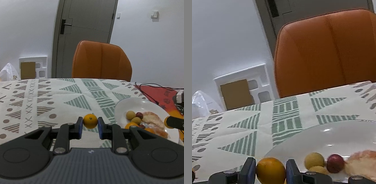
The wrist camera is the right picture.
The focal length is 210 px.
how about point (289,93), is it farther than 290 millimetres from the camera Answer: yes
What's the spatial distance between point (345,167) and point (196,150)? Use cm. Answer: Just about 28.1 centimetres.
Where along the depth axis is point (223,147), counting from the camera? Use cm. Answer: It's 37.0 centimetres away.
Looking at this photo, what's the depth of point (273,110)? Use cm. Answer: About 46.8 centimetres.
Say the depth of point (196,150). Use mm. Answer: Roughly 375 millimetres.
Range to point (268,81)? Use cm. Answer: 175.1 centimetres.
